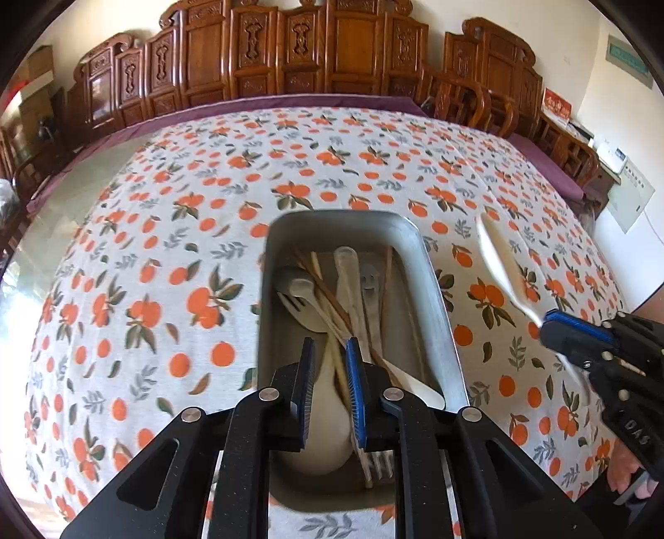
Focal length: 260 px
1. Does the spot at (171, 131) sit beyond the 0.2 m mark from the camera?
yes
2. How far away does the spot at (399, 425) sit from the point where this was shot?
~0.066 m
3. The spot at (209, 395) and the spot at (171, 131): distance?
~0.609 m
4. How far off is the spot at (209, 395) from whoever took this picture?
~0.165 m
